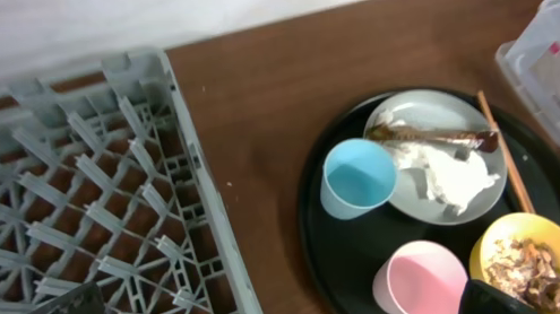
- Counting pixel columns from the left edge, does the grey rack @ (71, 195) come before the middle column?
(a) yes
(b) no
- a
- Suppose you stand behind the camera facing the same way. Which shoulder, right or left, is the grey rack @ (71, 195) closer to?
(a) right
(b) left
- b
